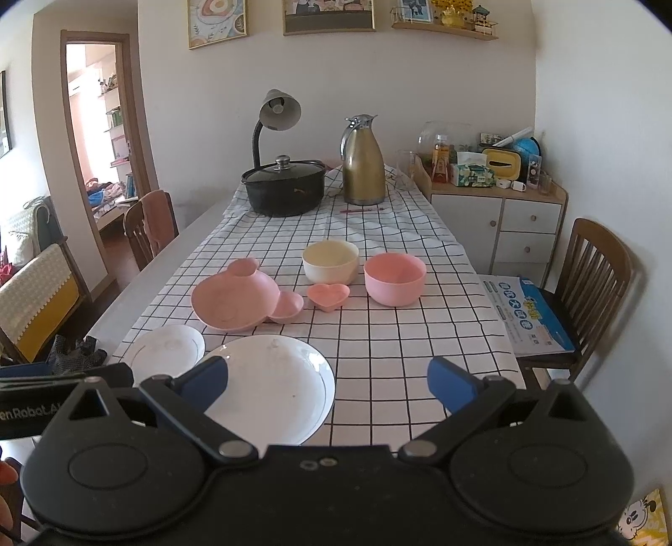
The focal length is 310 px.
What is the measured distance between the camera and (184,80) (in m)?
1.10

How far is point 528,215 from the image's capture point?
101.5 cm

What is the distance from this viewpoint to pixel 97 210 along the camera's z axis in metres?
2.86

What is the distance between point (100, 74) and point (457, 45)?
3.41 m

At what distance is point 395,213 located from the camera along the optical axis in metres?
0.89

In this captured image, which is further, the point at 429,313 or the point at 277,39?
the point at 277,39

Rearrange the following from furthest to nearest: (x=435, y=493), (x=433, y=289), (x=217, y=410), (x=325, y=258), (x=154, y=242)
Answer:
(x=154, y=242) → (x=325, y=258) → (x=433, y=289) → (x=217, y=410) → (x=435, y=493)

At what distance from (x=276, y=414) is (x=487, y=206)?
1.02m

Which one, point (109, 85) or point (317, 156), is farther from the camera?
point (109, 85)

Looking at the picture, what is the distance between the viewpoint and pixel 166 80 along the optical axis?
1099 millimetres

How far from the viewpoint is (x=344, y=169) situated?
96.5cm

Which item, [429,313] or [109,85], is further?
[109,85]

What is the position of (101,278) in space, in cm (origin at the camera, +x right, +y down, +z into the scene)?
(-183.3, -6.0, 202.9)

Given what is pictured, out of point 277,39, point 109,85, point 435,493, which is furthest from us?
point 109,85

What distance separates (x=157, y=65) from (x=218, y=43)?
0.34 metres

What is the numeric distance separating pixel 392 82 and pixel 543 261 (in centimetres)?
99.3

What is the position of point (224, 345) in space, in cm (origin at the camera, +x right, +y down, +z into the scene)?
(-15.8, 8.9, 44.2)

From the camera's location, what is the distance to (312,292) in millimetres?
563

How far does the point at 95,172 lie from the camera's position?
2946 millimetres

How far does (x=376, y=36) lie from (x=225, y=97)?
0.71 metres

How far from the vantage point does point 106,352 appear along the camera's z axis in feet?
1.53

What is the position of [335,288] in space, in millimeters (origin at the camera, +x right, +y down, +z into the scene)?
(10, 5, 570)

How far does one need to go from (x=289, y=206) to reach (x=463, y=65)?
99.3 centimetres
